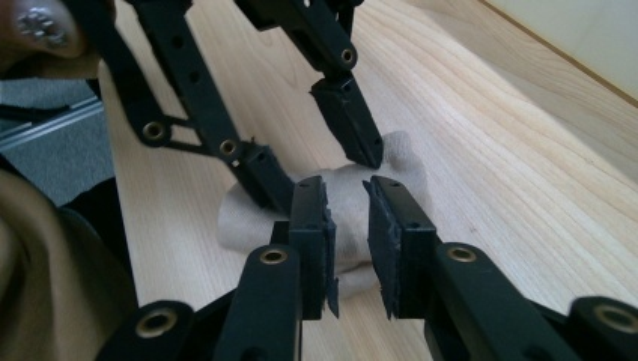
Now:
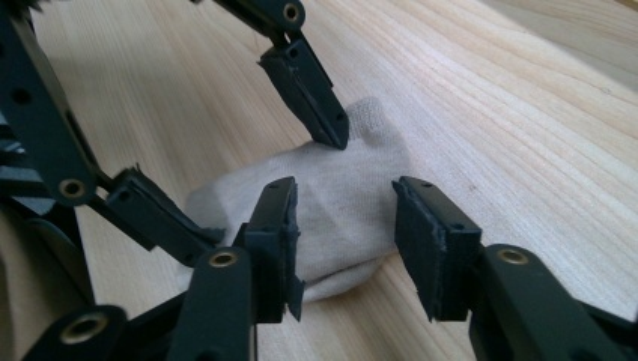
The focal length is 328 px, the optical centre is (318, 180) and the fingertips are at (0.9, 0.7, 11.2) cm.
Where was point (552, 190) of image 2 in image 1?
[539, 240]
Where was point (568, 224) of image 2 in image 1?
[549, 270]
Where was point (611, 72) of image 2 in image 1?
[595, 146]
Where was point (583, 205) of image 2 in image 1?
[562, 255]
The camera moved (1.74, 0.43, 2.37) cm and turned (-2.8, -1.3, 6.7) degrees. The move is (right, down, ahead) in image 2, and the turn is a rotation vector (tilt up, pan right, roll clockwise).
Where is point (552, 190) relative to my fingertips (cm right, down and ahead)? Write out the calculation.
Match in image 1: (539, 240)
Lens distortion: small
With the camera's turn undone = (539, 240) rotated by (2.8, 1.3, -6.7) degrees = (553, 198)
Disparity in y = 198 - 190 = 8 px, too small to triangulate
Depth by eye: about 12.7 cm
Right of the camera = (x - centre x) * depth / focal length = (552 - 318) * 12.7 / 328 = 9.1 cm
Down from the camera = (y - centre y) * depth / focal length = (190 - 180) * 12.7 / 328 = 0.4 cm
From the fingertips = (right, down, depth) - fingertips = (9.1, 0.4, 12.7) - (0.9, 0.7, 11.2) = (8.2, -0.3, 1.5) cm
Would the fingertips close on that exact spot? no
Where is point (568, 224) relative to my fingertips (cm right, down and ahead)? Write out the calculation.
Match in image 1: (549, 270)
Lens distortion: small
With the camera's turn undone = (549, 270) rotated by (2.8, 1.3, -6.7) degrees = (566, 226)
Disparity in x = 566 - 568 = -2 px, too small to triangulate
Depth by eye: about 12.0 cm
Right of the camera = (x - centre x) * depth / focal length = (568 - 318) * 12.0 / 328 = 9.1 cm
Down from the camera = (y - centre y) * depth / focal length = (224 - 180) * 12.0 / 328 = 1.6 cm
From the fingertips = (right, down, depth) - fingertips = (9.1, 1.6, 12.0) - (0.9, 0.7, 11.2) = (8.2, 0.9, 0.8) cm
Would the fingertips close on that exact spot? no
